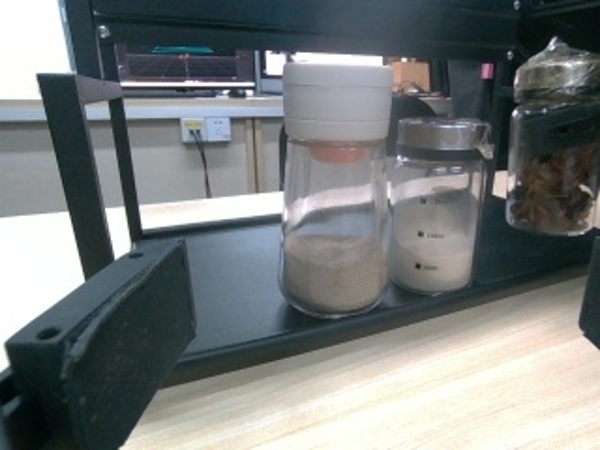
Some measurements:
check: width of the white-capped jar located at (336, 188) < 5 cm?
No.
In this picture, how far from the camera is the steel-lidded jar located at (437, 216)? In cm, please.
29.8 cm.
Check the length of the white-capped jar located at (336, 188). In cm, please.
16.1 cm.
